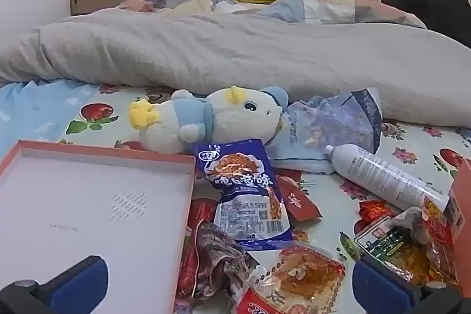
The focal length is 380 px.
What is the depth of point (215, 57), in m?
0.825
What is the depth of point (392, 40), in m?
0.987
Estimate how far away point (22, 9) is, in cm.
132.9
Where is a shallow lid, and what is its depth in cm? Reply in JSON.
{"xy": [65, 219], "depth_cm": 49.1}
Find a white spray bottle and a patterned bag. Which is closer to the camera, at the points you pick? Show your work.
White spray bottle: pixel (384, 173), depth: about 58.1 cm
Patterned bag: pixel (333, 123), depth: about 65.1 cm
Depths: 58.1 < 65.1
Answer: white spray bottle
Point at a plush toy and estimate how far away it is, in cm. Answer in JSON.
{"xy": [212, 118], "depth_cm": 59.3}
